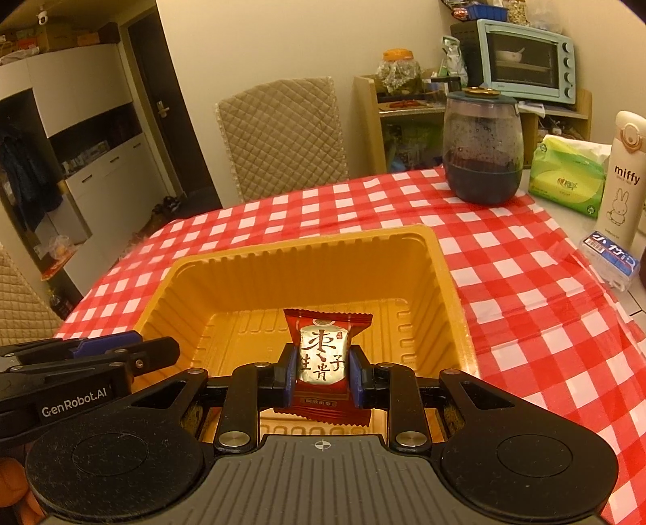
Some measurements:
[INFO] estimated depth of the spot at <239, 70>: 99.3 centimetres
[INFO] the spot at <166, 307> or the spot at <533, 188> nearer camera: the spot at <166, 307>
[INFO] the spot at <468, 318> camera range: 25.2 centimetres
